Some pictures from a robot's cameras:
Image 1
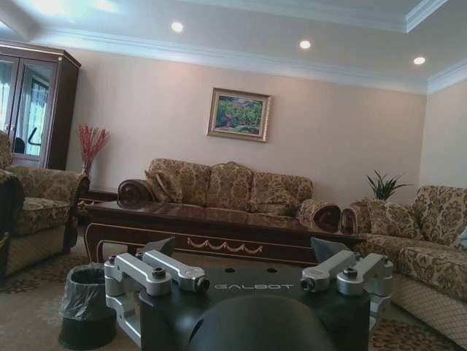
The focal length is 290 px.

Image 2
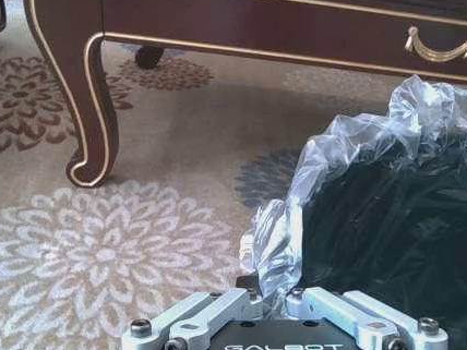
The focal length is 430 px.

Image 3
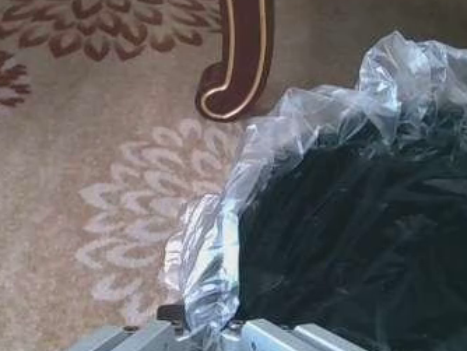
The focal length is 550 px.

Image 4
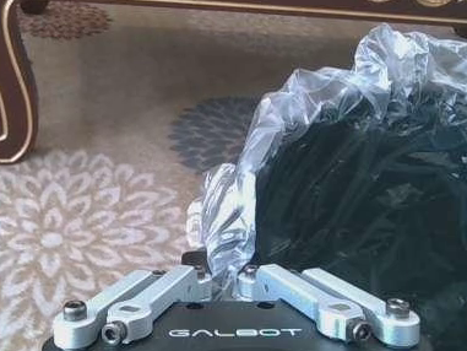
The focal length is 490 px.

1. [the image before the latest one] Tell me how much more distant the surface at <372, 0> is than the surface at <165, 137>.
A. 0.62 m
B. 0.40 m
B
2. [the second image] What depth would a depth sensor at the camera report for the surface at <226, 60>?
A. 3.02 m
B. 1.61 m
B
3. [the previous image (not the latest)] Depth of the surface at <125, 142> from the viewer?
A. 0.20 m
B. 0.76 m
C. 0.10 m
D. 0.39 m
B
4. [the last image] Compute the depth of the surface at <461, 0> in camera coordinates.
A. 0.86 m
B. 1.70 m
A
